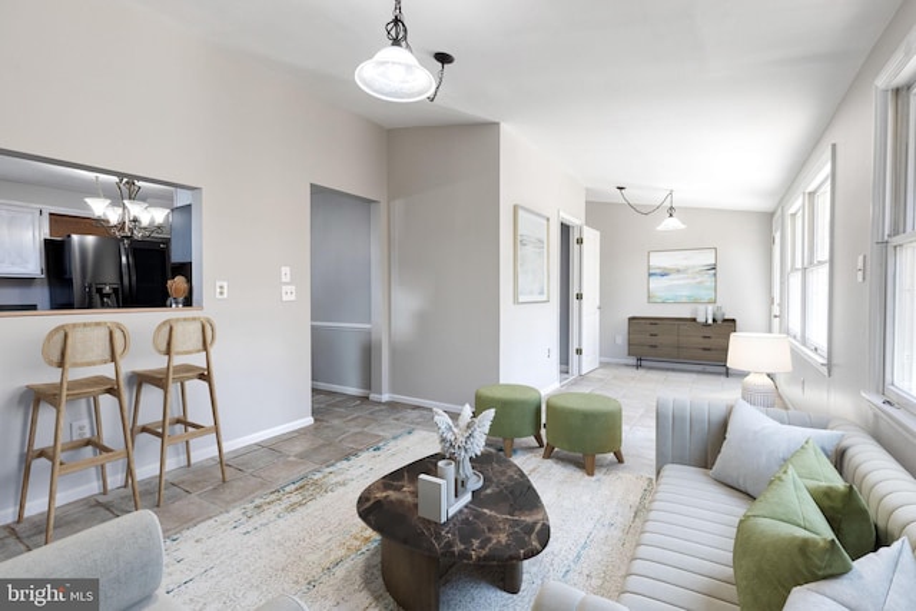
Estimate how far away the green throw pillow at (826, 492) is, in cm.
116.9
